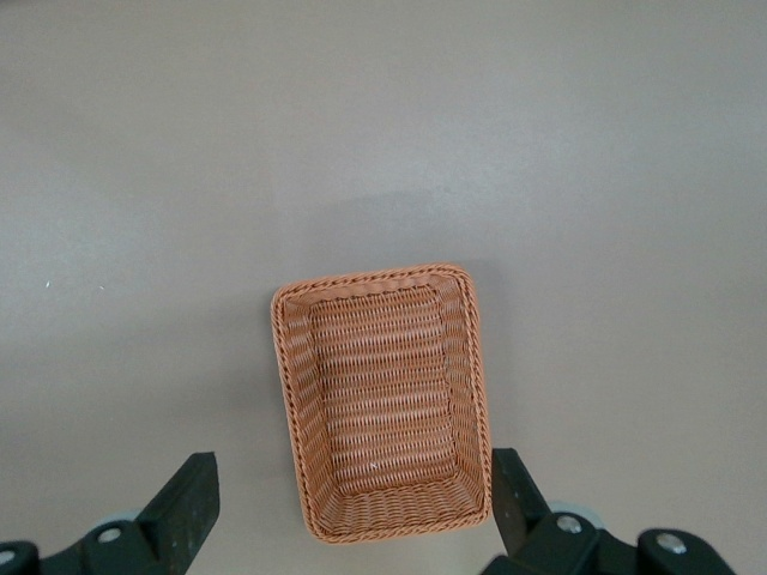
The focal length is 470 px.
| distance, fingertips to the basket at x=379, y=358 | 446 millimetres. |
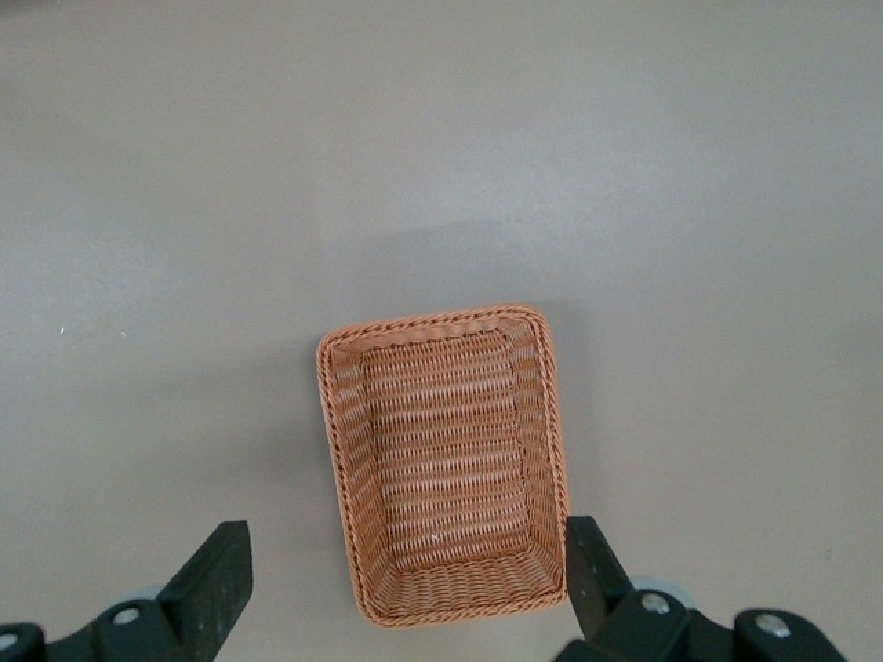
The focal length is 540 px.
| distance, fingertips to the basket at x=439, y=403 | 444 millimetres. |
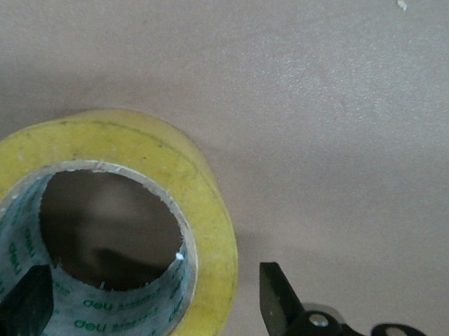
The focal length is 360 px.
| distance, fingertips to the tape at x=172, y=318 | 31 millimetres. |
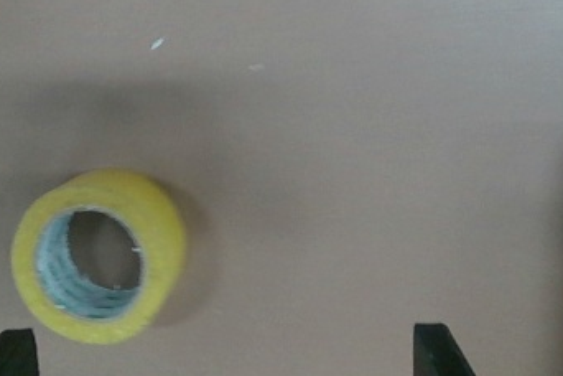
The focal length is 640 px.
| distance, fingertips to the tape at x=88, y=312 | 289 millimetres. |
